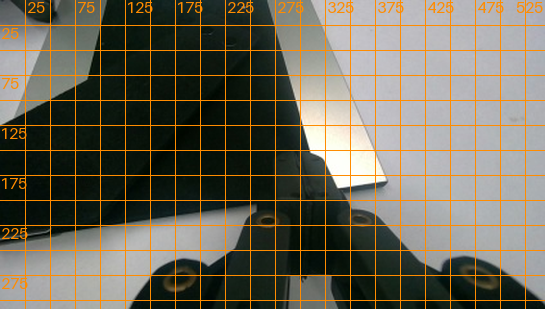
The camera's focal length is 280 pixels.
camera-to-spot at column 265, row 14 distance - 17.8 centimetres
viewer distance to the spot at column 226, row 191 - 9.5 centimetres
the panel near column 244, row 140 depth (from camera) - 11.0 centimetres
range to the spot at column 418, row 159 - 12.8 centimetres
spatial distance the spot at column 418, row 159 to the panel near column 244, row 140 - 8.0 centimetres
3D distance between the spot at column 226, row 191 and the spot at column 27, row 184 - 7.4 centimetres
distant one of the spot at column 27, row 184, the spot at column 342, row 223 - the spot at column 27, row 184
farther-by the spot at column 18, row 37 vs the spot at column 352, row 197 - 4.6 centimetres
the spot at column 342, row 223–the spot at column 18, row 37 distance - 20.8 centimetres
